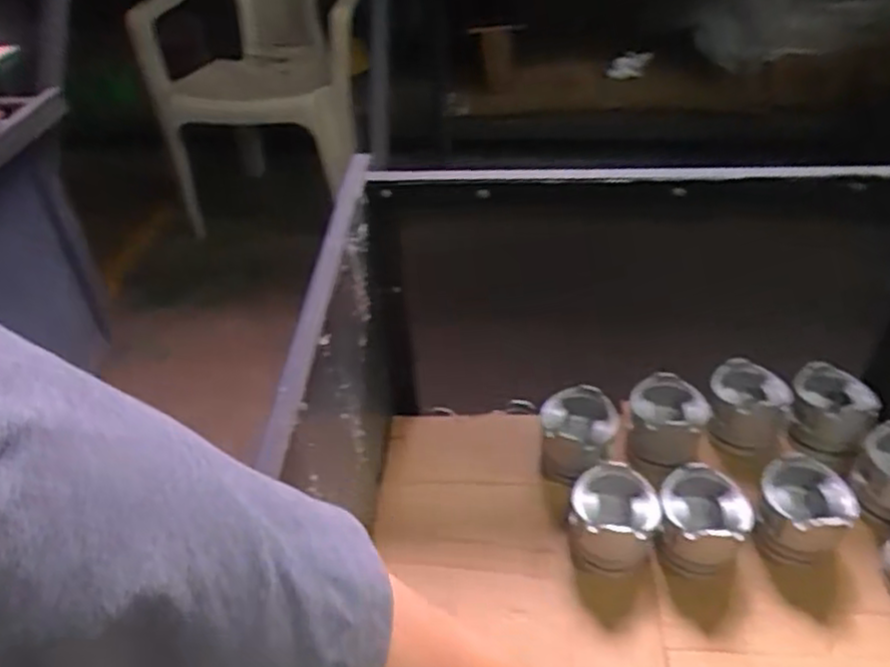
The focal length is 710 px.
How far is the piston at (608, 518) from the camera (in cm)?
82.2
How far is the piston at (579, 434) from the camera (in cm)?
92.0
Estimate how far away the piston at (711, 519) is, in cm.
80.9
